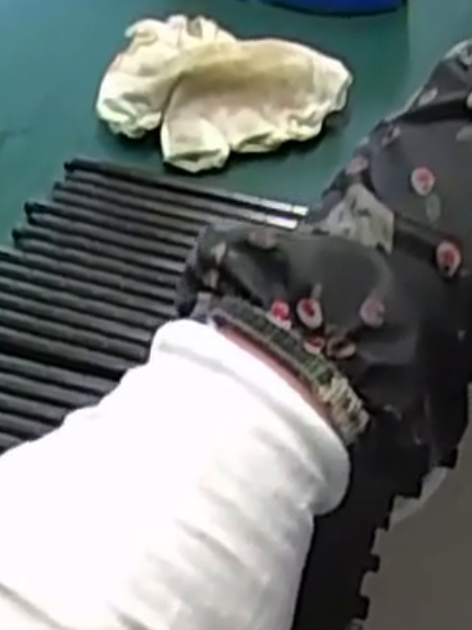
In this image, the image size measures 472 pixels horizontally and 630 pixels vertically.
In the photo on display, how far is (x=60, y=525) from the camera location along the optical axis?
27.6 centimetres

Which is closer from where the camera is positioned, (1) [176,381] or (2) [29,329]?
(1) [176,381]

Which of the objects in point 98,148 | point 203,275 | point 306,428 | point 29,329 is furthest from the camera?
point 98,148

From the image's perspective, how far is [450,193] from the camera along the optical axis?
1.019 feet

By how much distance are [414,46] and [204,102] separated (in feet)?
0.554

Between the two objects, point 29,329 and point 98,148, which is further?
point 98,148

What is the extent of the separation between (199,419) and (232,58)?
0.848 ft

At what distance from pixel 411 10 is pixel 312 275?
37.4 cm

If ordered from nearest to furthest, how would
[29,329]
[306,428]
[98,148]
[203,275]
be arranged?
[306,428]
[203,275]
[29,329]
[98,148]

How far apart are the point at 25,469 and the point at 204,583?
62 mm

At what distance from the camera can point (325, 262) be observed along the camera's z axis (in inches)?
11.62

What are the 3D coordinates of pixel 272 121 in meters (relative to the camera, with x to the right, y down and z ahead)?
(0.016, -0.087, 0.503)

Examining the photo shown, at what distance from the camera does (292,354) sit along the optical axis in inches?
11.28

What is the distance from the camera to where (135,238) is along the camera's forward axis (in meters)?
0.449

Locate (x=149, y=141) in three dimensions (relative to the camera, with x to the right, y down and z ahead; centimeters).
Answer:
(-3.9, -7.9, 50.7)

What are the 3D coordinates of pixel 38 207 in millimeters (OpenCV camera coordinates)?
(-82, -45, 463)

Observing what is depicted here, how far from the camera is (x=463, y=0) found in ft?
2.047

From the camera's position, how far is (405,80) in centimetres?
60.7

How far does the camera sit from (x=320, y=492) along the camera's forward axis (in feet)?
0.933

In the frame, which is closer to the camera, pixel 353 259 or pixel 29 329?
pixel 353 259

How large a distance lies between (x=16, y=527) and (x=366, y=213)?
0.400 ft

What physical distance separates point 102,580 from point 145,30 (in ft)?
1.153

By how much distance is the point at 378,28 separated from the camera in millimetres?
616
